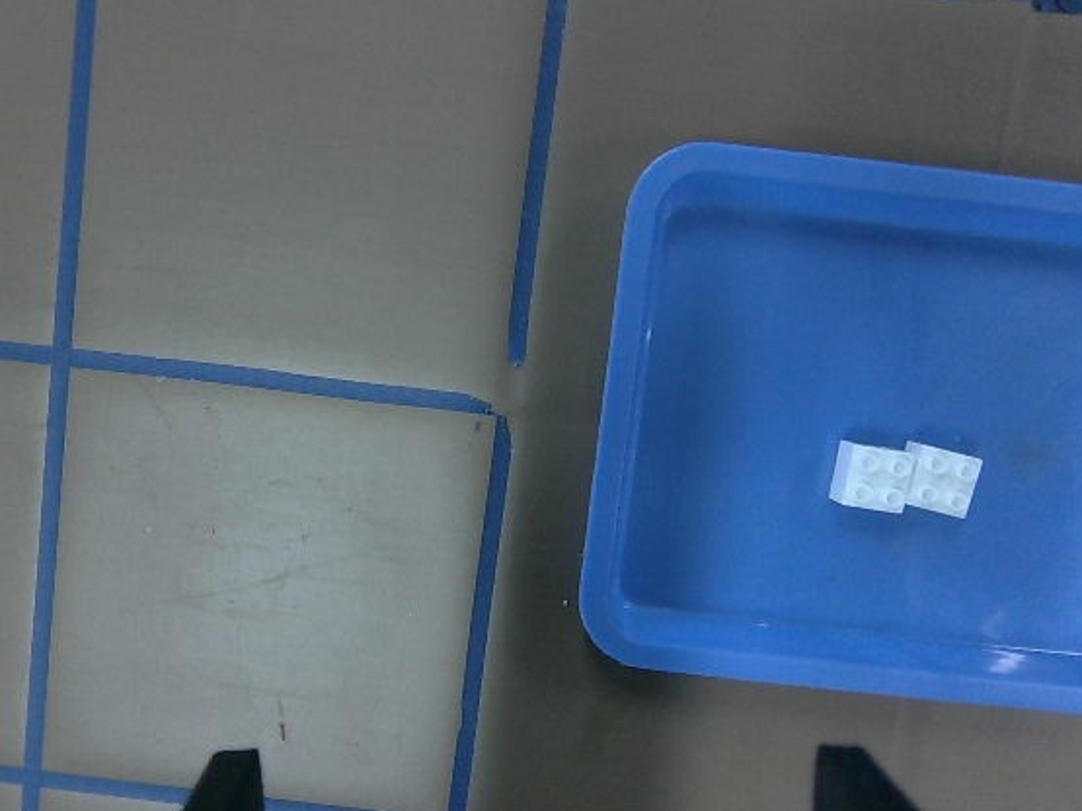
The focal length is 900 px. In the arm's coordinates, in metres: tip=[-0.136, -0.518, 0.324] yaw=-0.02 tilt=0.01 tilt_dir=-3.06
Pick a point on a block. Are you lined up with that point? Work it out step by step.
Block: pixel (868, 476)
Spot straight below the gripper: (504, 472)
Error right in the picture: about 0.188 m
Error up in the picture: about 0.000 m
Picture right, in the arm's axes = (cos(yaw), sin(yaw)) = (cos(-0.02), sin(-0.02)) = (1.000, -0.020)
Picture up, in the arm's axes = (-sin(yaw), cos(yaw)) = (0.020, 1.000)
Move = error right * picture right + error up * picture up = 0.188 * (1.000, -0.020) + 0.000 * (0.020, 1.000) = (0.188, -0.004) m
New position = tip + move = (-0.136, -0.518) + (0.188, -0.004) = (0.052, -0.522) m
Length of the move = sqrt(0.188^2 + (-0.004)^2) = 0.188 m
Lined up (within 0.02 m)? 0.188 >= 0.02, so no
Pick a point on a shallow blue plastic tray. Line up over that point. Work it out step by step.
Shallow blue plastic tray: pixel (811, 303)
Spot straight below the gripper: (504, 472)
Error right in the picture: about 0.163 m
Error up in the picture: about 0.089 m
Picture right, in the arm's axes = (cos(yaw), sin(yaw)) = (cos(-0.02), sin(-0.02)) = (1.000, -0.020)
Picture up, in the arm's axes = (-sin(yaw), cos(yaw)) = (0.020, 1.000)
Move = error right * picture right + error up * picture up = 0.163 * (1.000, -0.020) + 0.089 * (0.020, 1.000) = (0.165, 0.086) m
New position = tip + move = (-0.136, -0.518) + (0.165, 0.086) = (0.029, -0.432) m
Length of the move = sqrt(0.165^2 + 0.086^2) = 0.186 m
Lined up before moving (within 0.02 m)? 0.186 >= 0.02, so no
